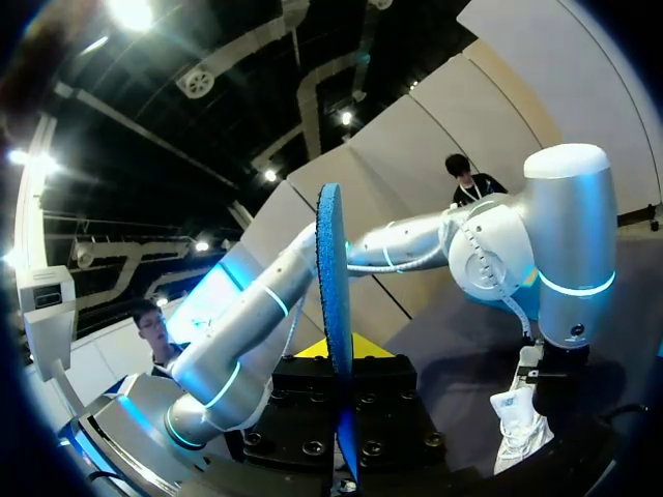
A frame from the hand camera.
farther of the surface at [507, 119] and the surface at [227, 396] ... The surface at [507, 119]
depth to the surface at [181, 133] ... 2.7 m
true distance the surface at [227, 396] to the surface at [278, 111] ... 5.2 m
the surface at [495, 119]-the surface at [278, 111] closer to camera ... The surface at [495, 119]
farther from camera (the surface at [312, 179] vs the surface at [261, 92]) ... The surface at [261, 92]
